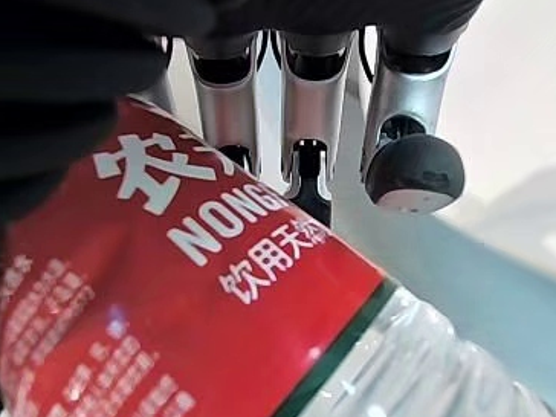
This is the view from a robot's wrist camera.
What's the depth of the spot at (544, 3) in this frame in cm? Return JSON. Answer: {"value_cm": 20.1}
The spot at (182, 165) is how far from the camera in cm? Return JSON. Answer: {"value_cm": 9.1}
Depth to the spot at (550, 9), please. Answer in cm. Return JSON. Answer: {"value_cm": 19.7}
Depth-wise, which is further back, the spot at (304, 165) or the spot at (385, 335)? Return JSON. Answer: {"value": "spot at (304, 165)"}
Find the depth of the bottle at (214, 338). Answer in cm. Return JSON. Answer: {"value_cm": 7.2}
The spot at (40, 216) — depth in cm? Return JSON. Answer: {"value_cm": 8.0}
